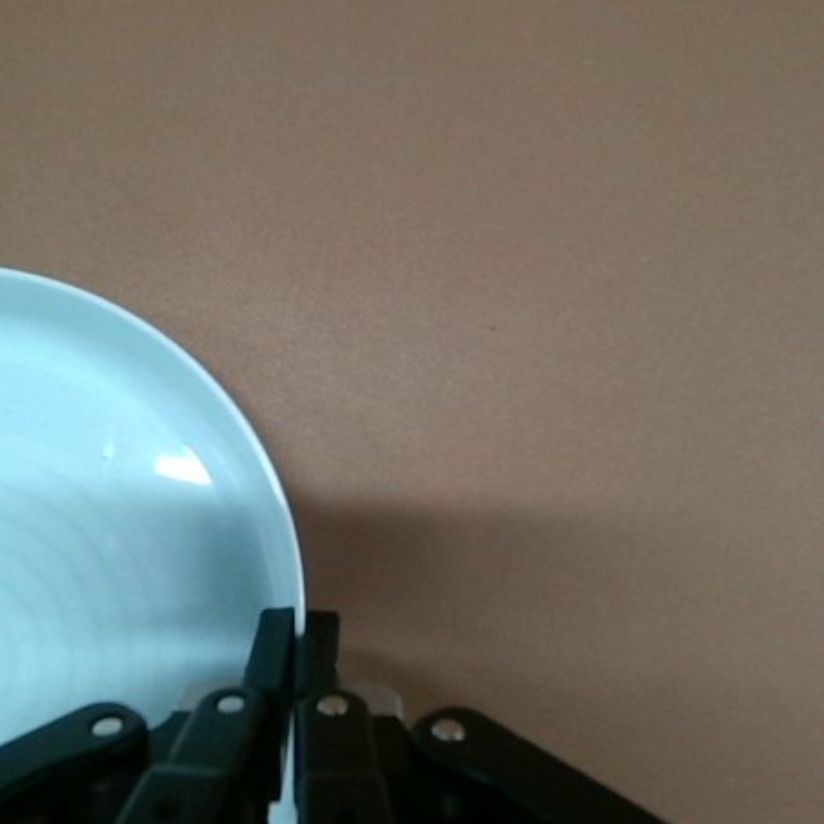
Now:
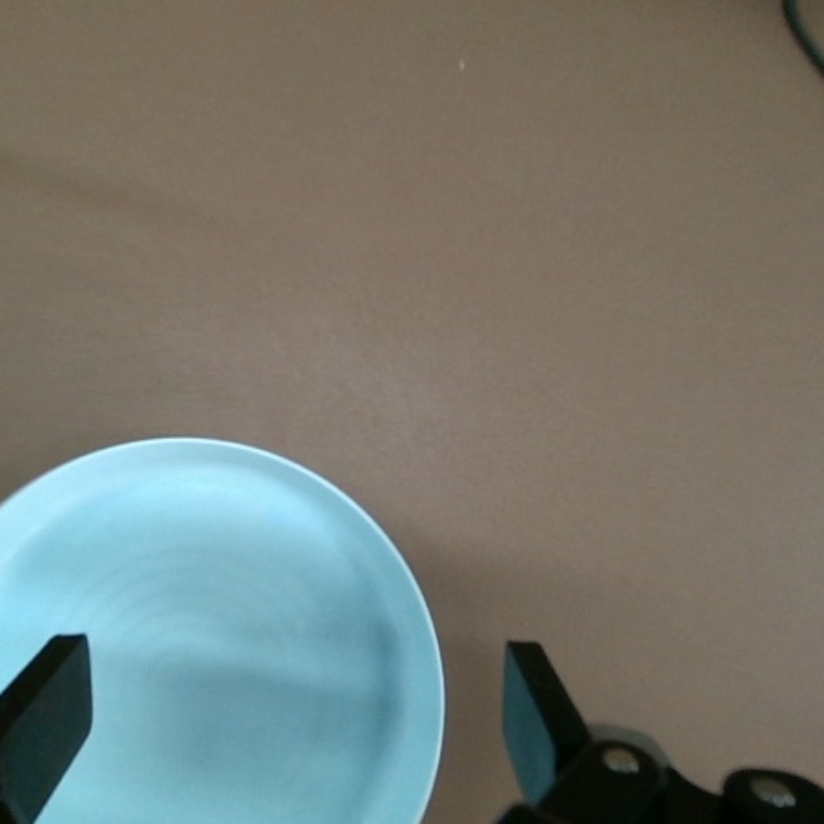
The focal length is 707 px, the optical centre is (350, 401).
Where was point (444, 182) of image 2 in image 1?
out of view
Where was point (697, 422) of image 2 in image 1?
[651, 162]
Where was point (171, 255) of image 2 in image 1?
out of view
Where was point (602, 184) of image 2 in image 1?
out of view
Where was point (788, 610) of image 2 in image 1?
[822, 409]
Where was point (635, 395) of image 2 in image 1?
[556, 136]
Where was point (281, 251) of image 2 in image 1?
[9, 8]
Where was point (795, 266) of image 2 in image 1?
out of view
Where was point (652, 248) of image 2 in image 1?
out of view
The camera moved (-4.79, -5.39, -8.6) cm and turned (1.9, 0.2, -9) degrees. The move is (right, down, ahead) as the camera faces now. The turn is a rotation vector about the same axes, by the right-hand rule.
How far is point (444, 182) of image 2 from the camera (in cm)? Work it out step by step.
Same point in image 1: out of view, so can't triangulate
Depth by eye ≈ 28.3 cm
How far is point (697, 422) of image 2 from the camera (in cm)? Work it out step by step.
Same point in image 1: (651, 162)
Lens distortion: small
Corrected for the turn = (651, 162) rotated by (-1.9, -0.2, 9) degrees = (677, 237)
Disparity in y = 237 - 422 = -185 px
Pixels from centre = 237 - 401 = -164 px
Depth = (focal length × move down - pixels from centre × move ahead) / disparity = (707 × (-5.39) - (-164) × (-8.6)) / (-185) = (-3810.73 - 1410.4) / (-185) = -5221.13 / (-185) = 28.2 cm
